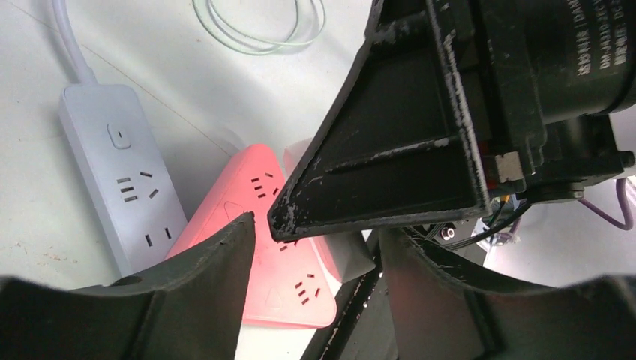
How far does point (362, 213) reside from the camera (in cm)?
11.7

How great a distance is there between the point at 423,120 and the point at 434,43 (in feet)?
0.079

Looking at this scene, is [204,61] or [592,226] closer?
[204,61]

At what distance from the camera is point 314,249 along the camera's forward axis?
10.26 inches

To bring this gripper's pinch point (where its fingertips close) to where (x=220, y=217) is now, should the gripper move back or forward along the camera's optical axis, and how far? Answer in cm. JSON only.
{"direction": "forward", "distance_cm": 6.0}

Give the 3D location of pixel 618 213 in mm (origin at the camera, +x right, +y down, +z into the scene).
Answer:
(513, 57, 550)

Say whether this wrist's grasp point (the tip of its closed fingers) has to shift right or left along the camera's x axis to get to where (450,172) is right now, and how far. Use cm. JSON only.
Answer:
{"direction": "right", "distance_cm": 4.3}

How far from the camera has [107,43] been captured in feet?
0.810

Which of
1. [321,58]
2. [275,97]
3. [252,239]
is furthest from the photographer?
[321,58]

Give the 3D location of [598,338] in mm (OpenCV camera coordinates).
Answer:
(33, 19, 38)

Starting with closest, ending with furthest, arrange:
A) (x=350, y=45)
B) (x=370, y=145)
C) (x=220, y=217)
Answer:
(x=370, y=145)
(x=220, y=217)
(x=350, y=45)

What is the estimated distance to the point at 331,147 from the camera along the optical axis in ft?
0.397

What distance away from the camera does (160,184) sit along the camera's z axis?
218 millimetres

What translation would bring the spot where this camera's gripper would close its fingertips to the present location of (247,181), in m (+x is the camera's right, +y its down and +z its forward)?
(-0.051, -0.018, 0.085)

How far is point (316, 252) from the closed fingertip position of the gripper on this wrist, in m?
0.120

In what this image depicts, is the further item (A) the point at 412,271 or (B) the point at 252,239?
(B) the point at 252,239

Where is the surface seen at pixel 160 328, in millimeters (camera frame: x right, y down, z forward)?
(-31, 29, 63)

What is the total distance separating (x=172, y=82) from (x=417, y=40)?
223mm

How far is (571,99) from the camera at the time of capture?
0.370ft

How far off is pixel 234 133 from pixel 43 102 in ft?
0.430

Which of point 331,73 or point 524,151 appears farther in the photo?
point 331,73

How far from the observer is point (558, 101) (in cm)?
11.4

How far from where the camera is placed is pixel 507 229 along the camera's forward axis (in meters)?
0.404

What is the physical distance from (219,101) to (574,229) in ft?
1.757

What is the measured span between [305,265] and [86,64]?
21.4 cm

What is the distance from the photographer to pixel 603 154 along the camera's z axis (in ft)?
0.825

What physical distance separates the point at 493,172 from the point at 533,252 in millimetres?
401
